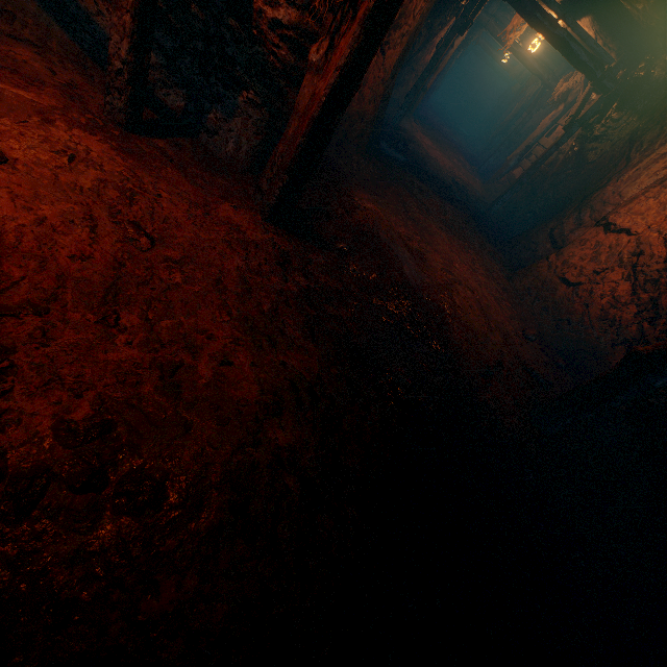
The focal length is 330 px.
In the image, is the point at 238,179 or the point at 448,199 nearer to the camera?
the point at 238,179

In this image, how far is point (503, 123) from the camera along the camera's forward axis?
16578 mm

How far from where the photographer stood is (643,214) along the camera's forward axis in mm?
5617

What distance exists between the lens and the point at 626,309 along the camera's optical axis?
16.9 ft

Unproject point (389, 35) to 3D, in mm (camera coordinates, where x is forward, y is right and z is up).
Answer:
(4949, 827, 4416)

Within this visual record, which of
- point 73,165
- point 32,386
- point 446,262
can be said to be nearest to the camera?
point 32,386

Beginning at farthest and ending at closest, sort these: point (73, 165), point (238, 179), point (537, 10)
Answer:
point (537, 10) > point (238, 179) > point (73, 165)

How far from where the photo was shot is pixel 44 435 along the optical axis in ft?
5.08

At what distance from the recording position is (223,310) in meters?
2.51

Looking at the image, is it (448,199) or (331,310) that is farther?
(448,199)

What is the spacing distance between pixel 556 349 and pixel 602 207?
327 cm

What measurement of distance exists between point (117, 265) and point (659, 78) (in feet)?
36.4

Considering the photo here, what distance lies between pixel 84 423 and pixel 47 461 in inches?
8.0

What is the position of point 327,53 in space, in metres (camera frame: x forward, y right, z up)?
(2.56, -0.04, 2.15)

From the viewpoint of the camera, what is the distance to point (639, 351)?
11.1ft

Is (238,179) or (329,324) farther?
(238,179)

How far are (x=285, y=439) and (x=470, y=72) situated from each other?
36074mm

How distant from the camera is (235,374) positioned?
85.4 inches

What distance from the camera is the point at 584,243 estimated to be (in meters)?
6.31

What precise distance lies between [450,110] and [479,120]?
167 inches

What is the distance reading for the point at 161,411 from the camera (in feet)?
6.01

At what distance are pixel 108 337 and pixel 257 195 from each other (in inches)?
82.7

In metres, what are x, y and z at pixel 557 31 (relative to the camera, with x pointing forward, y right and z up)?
(8.09, 5.42, 7.32)
